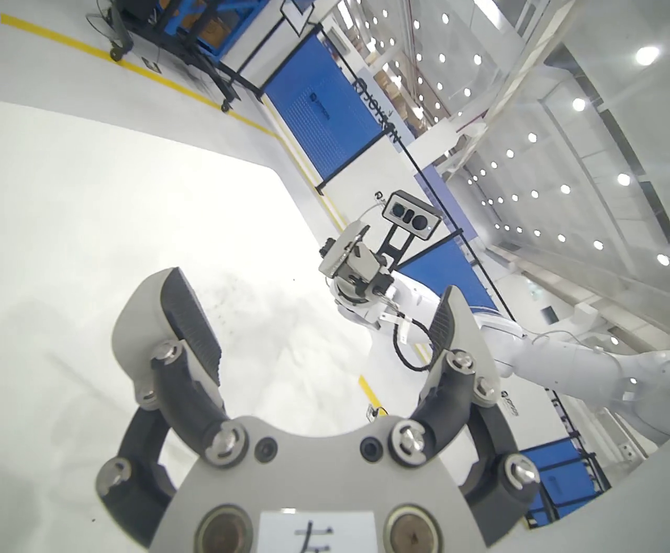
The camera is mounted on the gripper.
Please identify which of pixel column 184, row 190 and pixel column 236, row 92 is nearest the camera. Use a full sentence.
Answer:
Of pixel column 184, row 190 and pixel column 236, row 92, the one in front from the camera's view is pixel column 184, row 190.
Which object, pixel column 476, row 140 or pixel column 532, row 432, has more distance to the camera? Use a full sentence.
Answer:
Depth comparison of pixel column 476, row 140 and pixel column 532, row 432: the farther is pixel column 476, row 140.
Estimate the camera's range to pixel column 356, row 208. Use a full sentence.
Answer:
The camera sees pixel column 356, row 208 at a depth of 3.11 metres.
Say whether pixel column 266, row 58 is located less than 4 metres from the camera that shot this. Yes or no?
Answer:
yes
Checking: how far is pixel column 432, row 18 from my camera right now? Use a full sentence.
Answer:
Seen from the camera, pixel column 432, row 18 lies at a depth of 4.05 metres.
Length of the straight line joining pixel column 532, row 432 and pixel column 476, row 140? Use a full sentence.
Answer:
The vector from pixel column 532, row 432 to pixel column 476, row 140 has a length of 5.42 metres.
